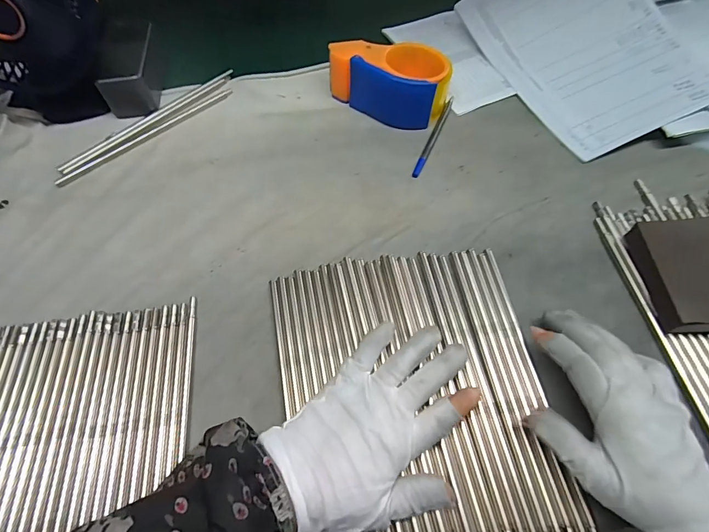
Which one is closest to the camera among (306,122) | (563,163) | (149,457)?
(149,457)

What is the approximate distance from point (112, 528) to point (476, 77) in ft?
1.84

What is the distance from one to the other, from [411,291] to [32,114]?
20.01 inches

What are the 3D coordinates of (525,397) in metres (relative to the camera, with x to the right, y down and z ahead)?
(0.131, 0.101, 0.284)

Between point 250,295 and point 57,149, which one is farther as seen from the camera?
point 57,149

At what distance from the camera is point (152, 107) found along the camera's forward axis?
0.46 metres

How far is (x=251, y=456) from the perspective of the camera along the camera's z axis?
0.22 m

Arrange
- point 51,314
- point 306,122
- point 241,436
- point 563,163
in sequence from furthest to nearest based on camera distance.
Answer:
1. point 306,122
2. point 563,163
3. point 51,314
4. point 241,436

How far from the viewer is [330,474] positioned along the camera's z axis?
22.2 centimetres

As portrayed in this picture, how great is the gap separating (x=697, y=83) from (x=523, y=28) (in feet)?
0.69

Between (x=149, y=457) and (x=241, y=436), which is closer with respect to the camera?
(x=241, y=436)

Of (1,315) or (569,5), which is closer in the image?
(1,315)

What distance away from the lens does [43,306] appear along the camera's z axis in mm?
338

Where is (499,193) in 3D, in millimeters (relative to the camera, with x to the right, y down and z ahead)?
(153, -77, 389)

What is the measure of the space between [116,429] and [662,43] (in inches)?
28.42

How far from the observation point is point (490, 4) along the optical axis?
506 mm

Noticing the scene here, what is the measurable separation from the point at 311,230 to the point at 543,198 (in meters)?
0.24

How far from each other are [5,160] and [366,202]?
1.344 feet

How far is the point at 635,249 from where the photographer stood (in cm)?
33.3

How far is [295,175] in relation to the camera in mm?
408

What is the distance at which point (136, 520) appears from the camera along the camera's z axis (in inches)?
7.54

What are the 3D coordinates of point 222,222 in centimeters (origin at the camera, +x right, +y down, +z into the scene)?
(-13.4, -4.4, 37.5)

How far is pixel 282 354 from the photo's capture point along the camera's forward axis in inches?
11.97
